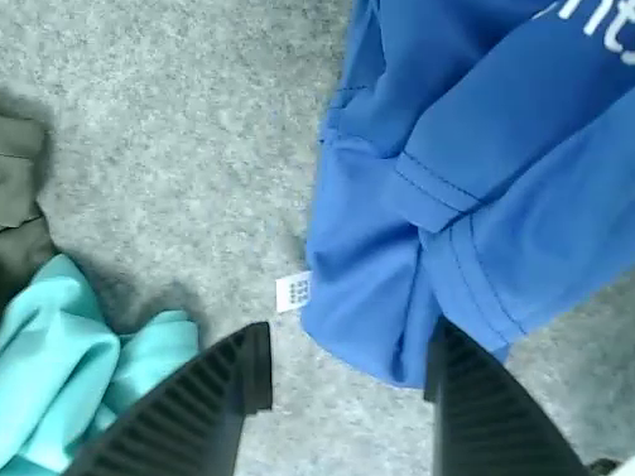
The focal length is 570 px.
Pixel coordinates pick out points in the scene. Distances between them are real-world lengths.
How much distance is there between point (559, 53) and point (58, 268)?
215mm

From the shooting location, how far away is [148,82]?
23.9cm

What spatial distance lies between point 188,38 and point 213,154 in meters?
0.047

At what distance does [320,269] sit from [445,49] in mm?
93

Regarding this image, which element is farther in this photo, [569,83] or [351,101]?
[351,101]

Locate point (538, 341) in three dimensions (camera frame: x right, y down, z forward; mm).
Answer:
(89, 42, 232)

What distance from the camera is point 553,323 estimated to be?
23.0cm

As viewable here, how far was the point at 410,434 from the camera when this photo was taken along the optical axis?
25.1cm

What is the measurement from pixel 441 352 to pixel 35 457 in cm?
20.6

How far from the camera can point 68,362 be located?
0.760 ft

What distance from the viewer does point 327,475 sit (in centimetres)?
26.5

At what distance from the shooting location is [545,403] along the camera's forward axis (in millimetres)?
235

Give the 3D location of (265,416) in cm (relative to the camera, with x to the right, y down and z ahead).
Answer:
(-2.4, 8.3, 26.5)

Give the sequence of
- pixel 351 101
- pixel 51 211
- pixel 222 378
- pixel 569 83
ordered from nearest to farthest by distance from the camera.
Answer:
1. pixel 222 378
2. pixel 569 83
3. pixel 351 101
4. pixel 51 211

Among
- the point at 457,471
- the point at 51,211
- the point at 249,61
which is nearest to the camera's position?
the point at 457,471

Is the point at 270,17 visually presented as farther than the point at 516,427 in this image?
Yes

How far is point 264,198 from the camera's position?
0.793 ft

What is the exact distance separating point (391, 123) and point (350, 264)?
5.7 cm

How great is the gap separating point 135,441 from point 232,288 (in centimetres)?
16.2

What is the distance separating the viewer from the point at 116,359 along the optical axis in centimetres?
23.7

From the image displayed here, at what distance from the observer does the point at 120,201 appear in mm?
253

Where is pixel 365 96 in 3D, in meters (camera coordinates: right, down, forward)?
(0.017, -0.050, 0.200)
